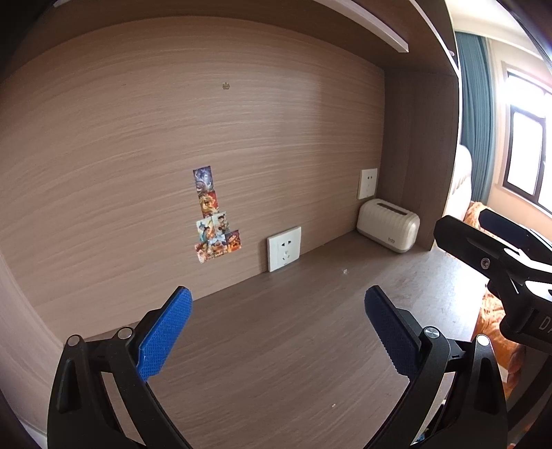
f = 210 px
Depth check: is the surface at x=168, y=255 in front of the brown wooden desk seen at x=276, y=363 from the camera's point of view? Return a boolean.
false

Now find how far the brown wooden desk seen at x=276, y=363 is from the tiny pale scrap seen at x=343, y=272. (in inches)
10.1 in

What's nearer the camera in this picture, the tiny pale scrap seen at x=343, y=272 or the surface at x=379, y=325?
the surface at x=379, y=325

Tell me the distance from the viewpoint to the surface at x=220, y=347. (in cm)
29.2 cm

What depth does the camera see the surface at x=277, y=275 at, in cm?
44.9 cm

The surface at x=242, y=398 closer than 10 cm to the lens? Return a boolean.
false

